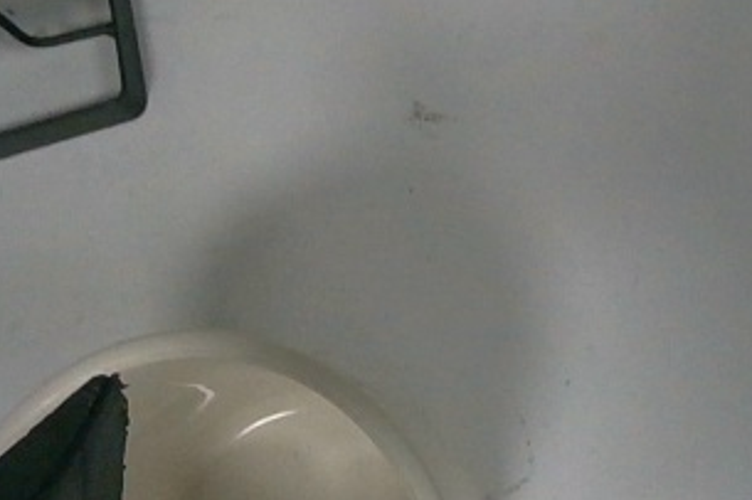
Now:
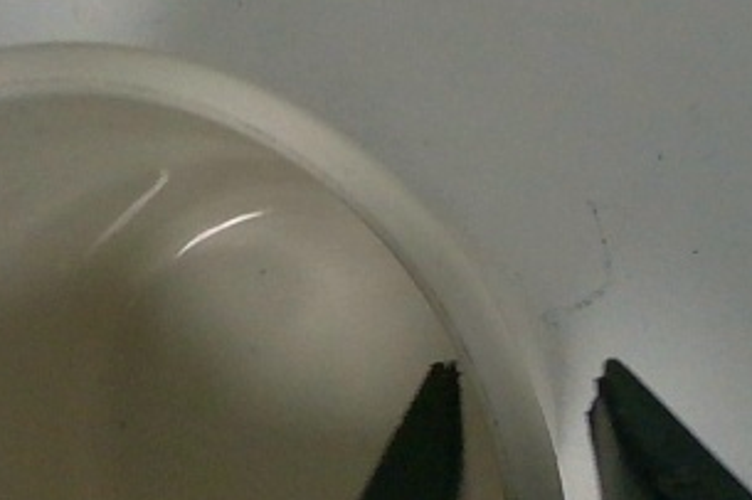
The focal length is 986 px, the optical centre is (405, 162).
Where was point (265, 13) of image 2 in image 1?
[291, 271]
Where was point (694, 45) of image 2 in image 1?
[590, 304]
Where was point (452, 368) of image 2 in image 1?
on the gripper
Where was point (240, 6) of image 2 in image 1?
[274, 265]
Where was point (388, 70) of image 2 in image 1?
[379, 315]
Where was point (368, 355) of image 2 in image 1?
out of view
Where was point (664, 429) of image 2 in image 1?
on the gripper
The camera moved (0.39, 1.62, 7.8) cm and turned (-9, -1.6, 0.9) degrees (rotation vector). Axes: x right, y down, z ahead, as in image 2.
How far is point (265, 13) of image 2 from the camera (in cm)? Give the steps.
Same point in image 1: (291, 271)
Lens distortion: small
Without the rotation = (291, 271) rotated by (9, 1.6, -0.9) degrees = (320, 117)
Disparity in y = 117 − 13 = 104 px
Pixels from centre = 117 − 162 = -45 px
Depth = (focal length × move down − pixels from centre × move ahead) / disparity = (986 × 1.62 − (-45) × 7.8) / 104 = (1597.32 − (-351)) / 104 = 1948.32 / 104 = 18.7 cm
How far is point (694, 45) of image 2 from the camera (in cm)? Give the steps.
Same point in image 1: (590, 304)
Lens distortion: small
Without the rotation = (590, 304) rotated by (9, 1.6, -0.9) degrees = (618, 145)
Disparity in y = 145 − 45 = 100 px
Pixels from centre = 145 − 162 = -17 px
Depth = (focal length × move down − pixels from centre × move ahead) / disparity = (986 × 1.62 − (-17) × 7.8) / 100 = (1597.32 − (-132.6)) / 100 = 1729.92 / 100 = 17.3 cm
